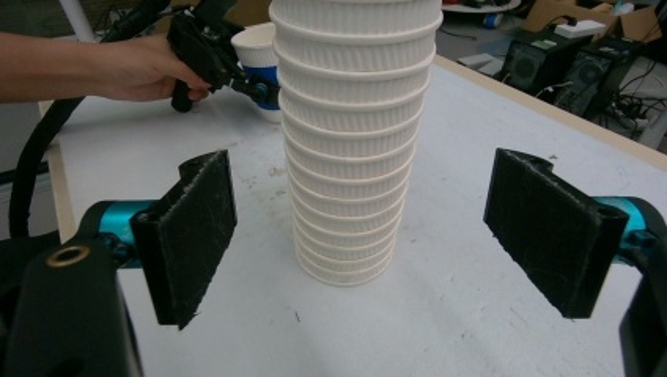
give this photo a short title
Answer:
gripper facing stacked paper cups
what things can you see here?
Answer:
there's a tall stack of ribbed cups, another cup behind it, a person's hand, gripper jaws, a table and some electronics with cables in the background.
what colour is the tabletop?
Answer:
the tabletop is white with a light wood-coloured edge.
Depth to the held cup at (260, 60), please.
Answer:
33.9cm.
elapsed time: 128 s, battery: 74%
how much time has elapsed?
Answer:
128 seconds have elapsed.
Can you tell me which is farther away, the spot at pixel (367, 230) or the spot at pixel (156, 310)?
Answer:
The spot at pixel (367, 230).
